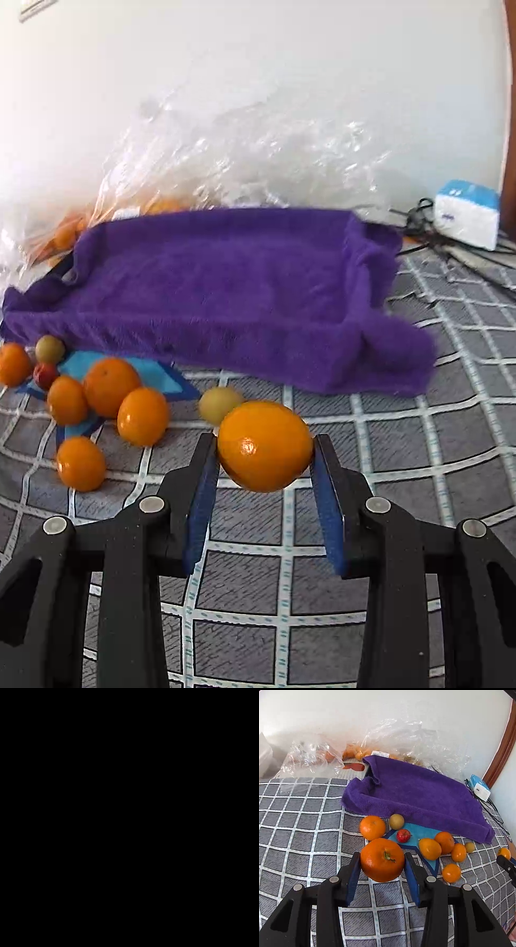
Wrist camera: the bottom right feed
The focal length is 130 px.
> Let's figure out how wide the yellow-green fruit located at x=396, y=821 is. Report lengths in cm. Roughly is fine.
roughly 3 centimeters
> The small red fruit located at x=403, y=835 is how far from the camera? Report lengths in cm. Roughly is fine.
roughly 19 centimeters
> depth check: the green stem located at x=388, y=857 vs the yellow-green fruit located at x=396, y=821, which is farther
the yellow-green fruit
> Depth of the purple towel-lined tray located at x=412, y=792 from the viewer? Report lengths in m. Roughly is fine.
roughly 0.30 meters
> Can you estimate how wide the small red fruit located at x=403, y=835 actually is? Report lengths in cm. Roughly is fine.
roughly 2 centimeters
